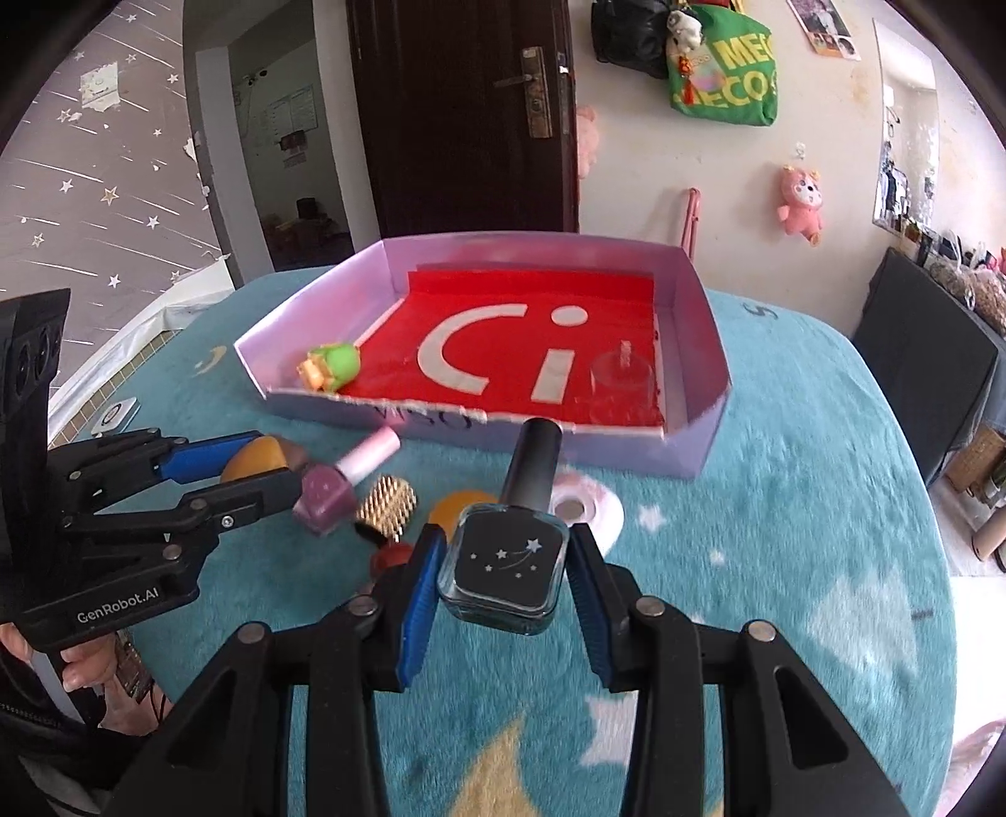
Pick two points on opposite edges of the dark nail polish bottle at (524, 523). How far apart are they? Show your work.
True size ≈ 3.0 cm
Edges: (465, 509), (568, 535)
Size in pixels = √((568 − 465)² + (535 − 509)²) = 106 px
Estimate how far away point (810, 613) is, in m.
0.128
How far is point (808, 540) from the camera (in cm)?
15.6
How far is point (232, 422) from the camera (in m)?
0.271
